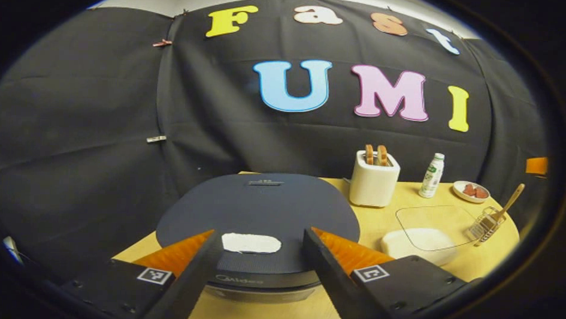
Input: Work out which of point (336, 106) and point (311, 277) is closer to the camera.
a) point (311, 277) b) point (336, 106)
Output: a
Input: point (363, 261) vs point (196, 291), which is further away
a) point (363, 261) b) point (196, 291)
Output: a
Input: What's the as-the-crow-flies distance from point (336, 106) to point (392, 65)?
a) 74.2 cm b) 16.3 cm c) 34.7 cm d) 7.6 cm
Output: c
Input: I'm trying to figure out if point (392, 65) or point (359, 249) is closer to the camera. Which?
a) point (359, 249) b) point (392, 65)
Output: a
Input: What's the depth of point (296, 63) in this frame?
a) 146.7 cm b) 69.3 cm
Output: b
